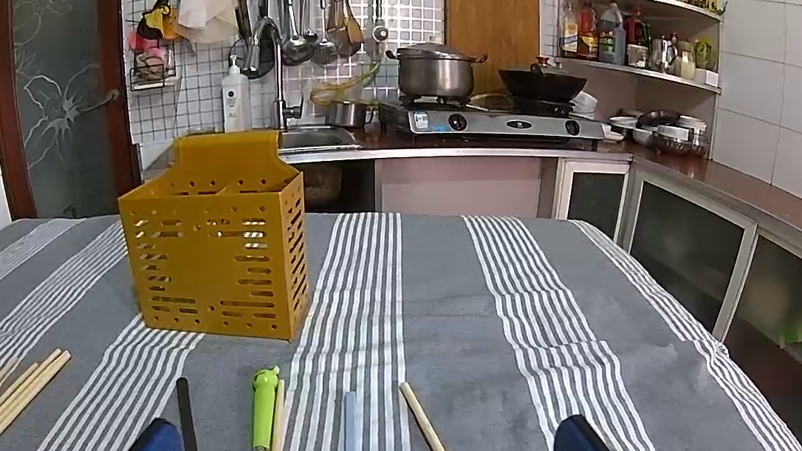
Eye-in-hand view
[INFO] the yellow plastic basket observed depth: 353 mm
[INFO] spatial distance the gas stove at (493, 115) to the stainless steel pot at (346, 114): 528 mm
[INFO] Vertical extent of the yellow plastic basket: 149 mm
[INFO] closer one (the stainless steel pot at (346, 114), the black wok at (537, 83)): the black wok
